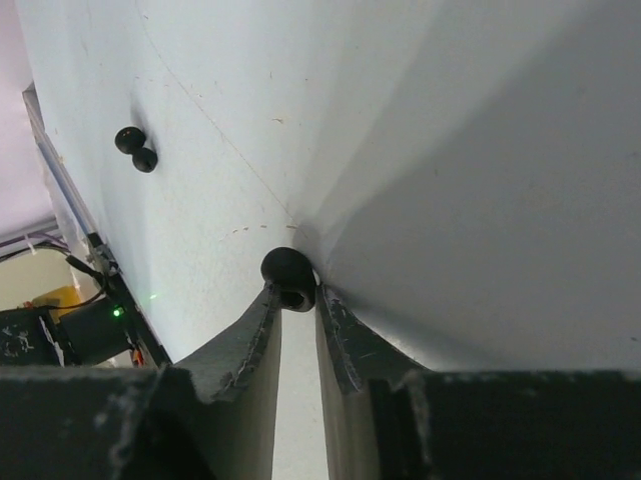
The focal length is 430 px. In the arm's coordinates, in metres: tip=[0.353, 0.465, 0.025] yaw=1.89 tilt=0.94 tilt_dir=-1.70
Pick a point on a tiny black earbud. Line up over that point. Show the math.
Tiny black earbud: pixel (130, 139)
Where the gripper would land: (315, 283)
Error right in the image ~ -0.139 m
Error up in the image ~ 0.022 m
Image right, in the arm's axes = (cos(yaw), sin(yaw)) = (cos(1.89), sin(1.89)) = (-0.314, 0.949)
Image up, in the arm's axes = (-sin(yaw), cos(yaw)) = (-0.949, -0.314)
Move = error right * image right + error up * image up = -0.139 * (-0.314, 0.949) + 0.022 * (-0.949, -0.314) = (0.023, -0.139) m
New position = tip + move = (0.353, 0.465) + (0.023, -0.139) = (0.376, 0.326) m
Length of the move = sqrt(0.023**2 + (-0.139)**2) = 0.141 m
Lined up to begin with (within 0.02 m)? 0.141 >= 0.02, so no
